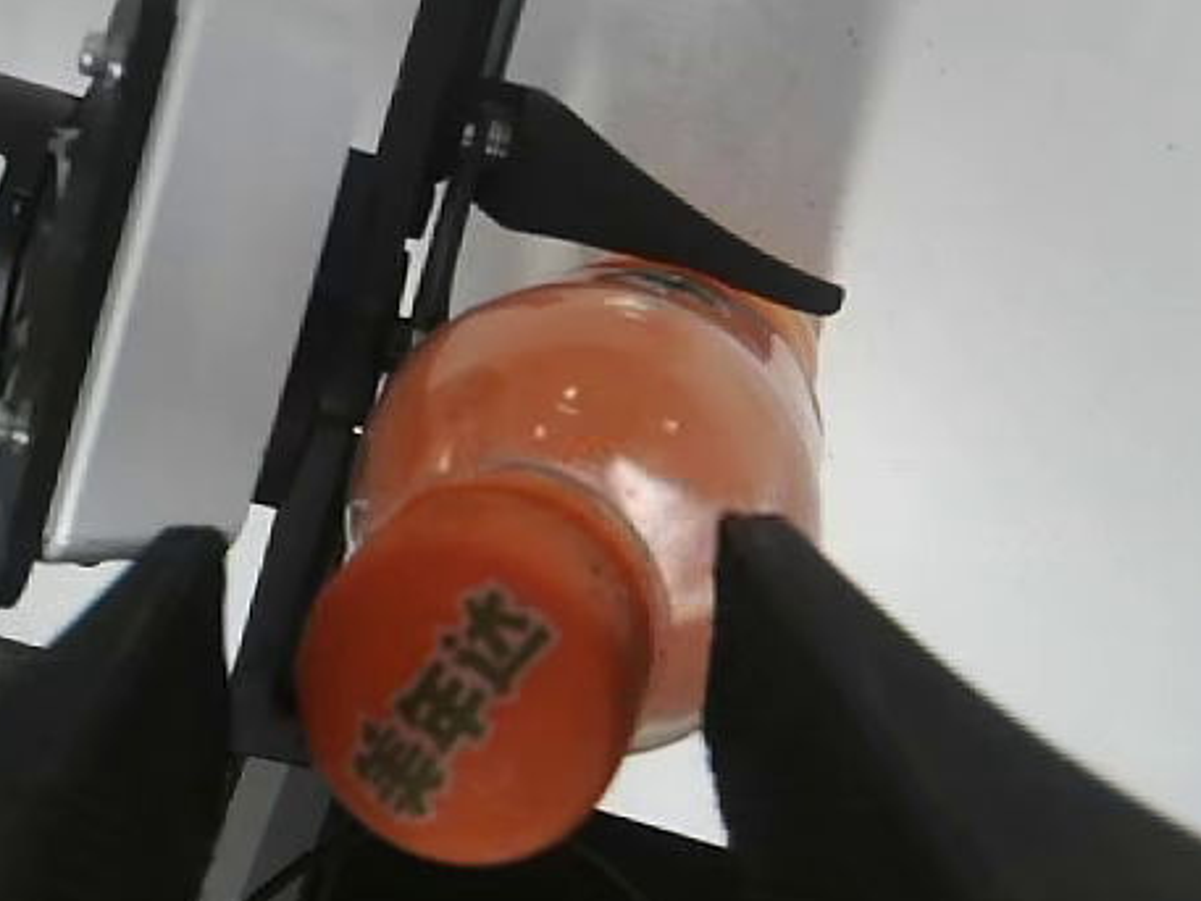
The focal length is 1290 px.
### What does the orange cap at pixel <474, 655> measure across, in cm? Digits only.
2.8

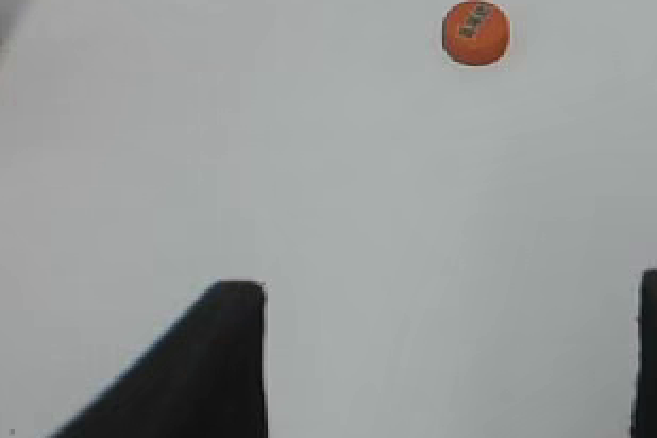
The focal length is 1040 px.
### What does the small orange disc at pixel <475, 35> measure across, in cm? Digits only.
2.8

